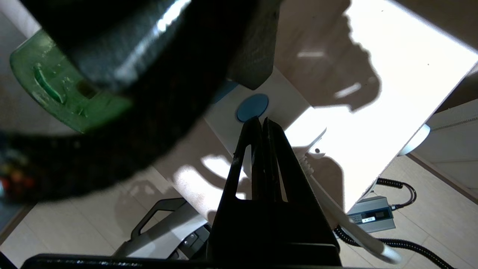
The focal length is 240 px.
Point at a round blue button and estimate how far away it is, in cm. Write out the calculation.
Pixel: (253, 107)
Edges: (236, 113), (268, 101)
Size in pixels = √((268 - 236)² + (113 - 101)²) = 34 px
True size ≈ 2.1 cm
Distance = focal length × true size / size in pixels = 240 × 2.1 / 34 = 14.8 cm
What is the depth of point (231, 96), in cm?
15.0
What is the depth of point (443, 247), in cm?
74.6
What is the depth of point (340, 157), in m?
0.154
